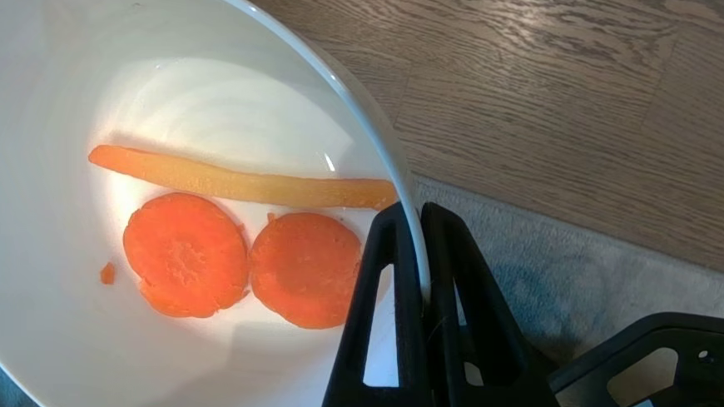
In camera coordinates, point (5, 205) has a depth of 132 mm.
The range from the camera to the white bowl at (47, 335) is 138 mm.
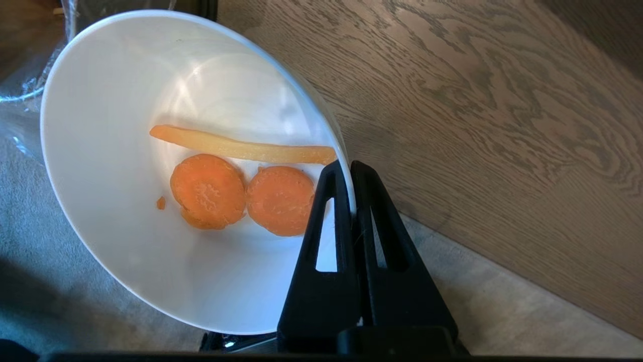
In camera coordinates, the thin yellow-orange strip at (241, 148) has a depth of 139 mm.
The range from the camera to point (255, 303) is 139 mm.
